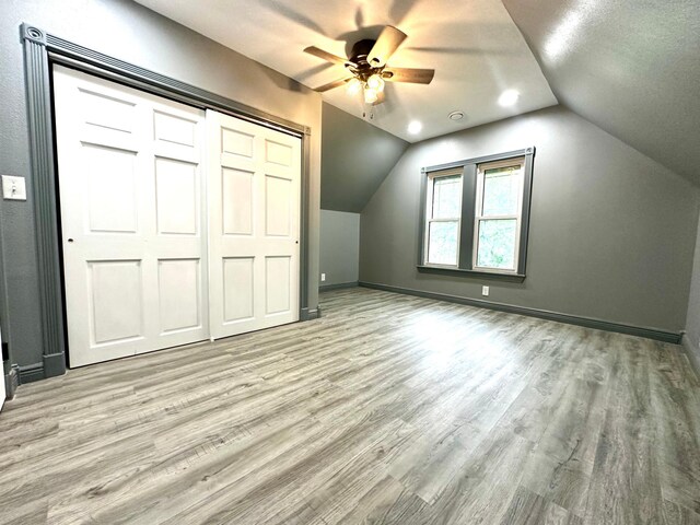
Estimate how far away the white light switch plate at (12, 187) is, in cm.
161.7
